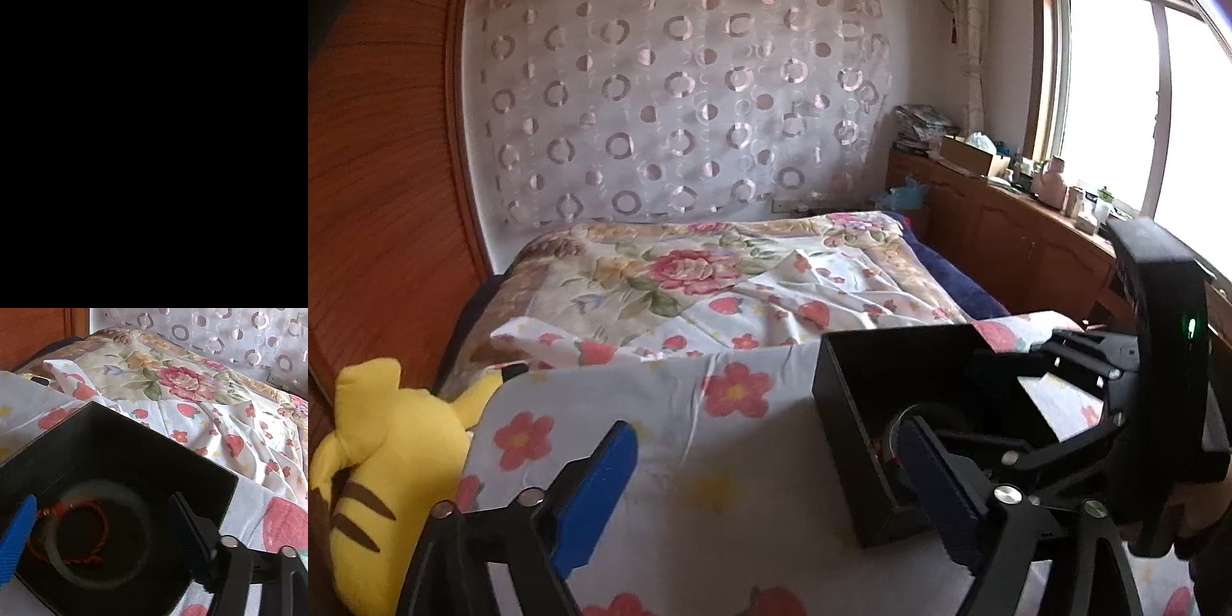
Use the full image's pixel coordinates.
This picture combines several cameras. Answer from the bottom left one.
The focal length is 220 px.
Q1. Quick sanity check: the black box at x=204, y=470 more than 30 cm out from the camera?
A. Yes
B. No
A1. B

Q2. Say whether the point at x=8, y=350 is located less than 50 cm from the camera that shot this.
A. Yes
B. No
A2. B

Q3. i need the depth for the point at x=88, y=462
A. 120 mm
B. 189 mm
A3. B

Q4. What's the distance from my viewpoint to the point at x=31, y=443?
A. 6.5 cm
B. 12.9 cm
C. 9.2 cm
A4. B

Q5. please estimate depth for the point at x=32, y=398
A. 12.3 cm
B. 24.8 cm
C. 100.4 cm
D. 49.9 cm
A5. B

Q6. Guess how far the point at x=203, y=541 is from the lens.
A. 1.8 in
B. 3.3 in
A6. B

